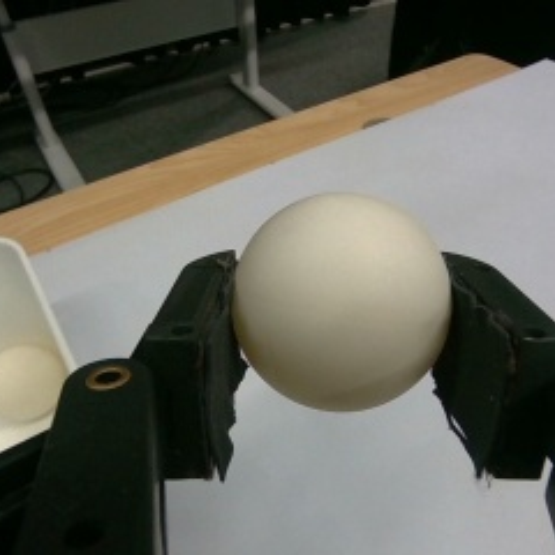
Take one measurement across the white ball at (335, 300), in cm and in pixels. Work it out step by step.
Real span: about 3.9 cm
Edge pixels: (234, 289), (450, 314)
Apparent span = sqrt((450 - 234)^2 + (314 - 289)^2) = 217 px
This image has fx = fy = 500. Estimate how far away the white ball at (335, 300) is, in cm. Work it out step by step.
Depth = focal length * real span / apparent span = 500 * 3.9 / 217 = 9.0 cm
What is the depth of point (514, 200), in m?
0.409
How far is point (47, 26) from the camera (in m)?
1.419
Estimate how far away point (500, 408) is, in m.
0.075
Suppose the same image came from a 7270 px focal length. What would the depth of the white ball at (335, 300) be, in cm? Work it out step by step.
Depth = focal length * real span / apparent span = 7270 * 3.9 / 217 = 130.7 cm
